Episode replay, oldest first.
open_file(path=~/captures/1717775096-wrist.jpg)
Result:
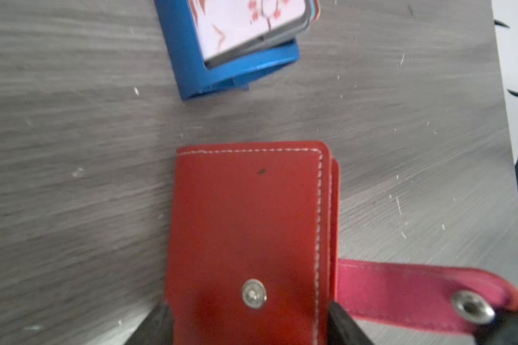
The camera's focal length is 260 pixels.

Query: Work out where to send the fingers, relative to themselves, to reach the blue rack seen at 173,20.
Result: Left by 3.0 cm / up by 9.2 cm / forward by 7.9 cm.
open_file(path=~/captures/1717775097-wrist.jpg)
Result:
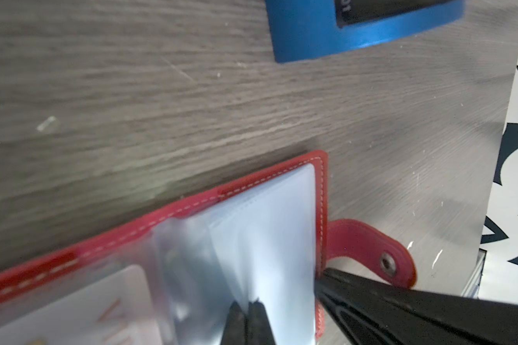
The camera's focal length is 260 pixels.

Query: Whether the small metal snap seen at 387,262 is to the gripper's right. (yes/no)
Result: Yes.
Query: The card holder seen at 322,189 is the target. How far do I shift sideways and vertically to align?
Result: Right by 4.0 cm / up by 2.5 cm.
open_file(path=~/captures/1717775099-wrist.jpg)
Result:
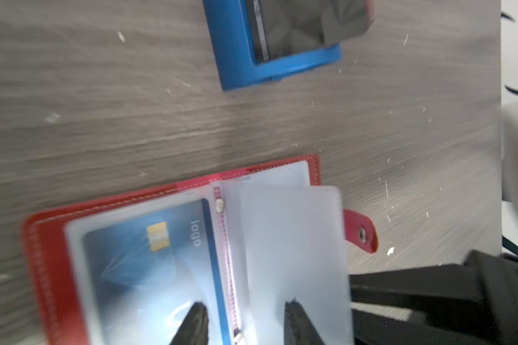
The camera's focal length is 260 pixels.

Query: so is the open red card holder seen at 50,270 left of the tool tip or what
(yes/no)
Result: Yes.
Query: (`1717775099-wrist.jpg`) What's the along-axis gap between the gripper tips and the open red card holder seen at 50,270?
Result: Approximately 1.4 cm.
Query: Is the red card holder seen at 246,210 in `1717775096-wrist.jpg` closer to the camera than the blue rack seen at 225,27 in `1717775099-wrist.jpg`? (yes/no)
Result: Yes.
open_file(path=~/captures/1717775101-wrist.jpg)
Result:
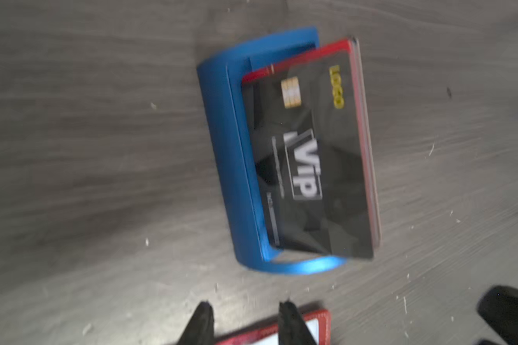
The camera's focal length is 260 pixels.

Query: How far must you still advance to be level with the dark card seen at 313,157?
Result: Approximately 4.8 cm.
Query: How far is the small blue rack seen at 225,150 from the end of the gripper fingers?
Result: Approximately 7.5 cm.
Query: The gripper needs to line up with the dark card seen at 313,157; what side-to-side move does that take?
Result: Right by 3.5 cm.
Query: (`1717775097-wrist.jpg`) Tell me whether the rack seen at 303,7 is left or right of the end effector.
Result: Right.
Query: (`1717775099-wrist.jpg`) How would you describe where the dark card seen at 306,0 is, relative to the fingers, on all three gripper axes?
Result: Right by 3.1 cm / up by 10.0 cm / forward by 7.5 cm.
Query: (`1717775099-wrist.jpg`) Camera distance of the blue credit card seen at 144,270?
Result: Approximately 11.9 cm.
